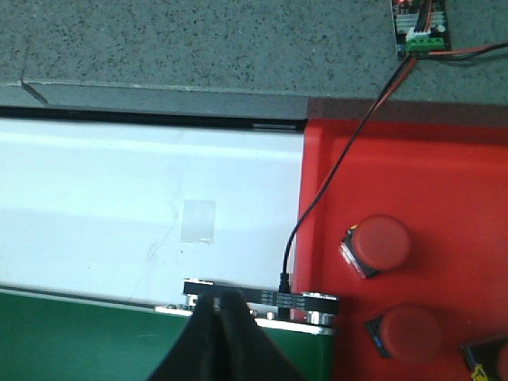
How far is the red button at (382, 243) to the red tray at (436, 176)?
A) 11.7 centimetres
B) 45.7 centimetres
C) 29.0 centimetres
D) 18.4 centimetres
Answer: A) 11.7 centimetres
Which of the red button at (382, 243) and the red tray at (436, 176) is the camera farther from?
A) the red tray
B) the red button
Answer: A) the red tray
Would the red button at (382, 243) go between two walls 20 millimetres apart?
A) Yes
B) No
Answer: B) No
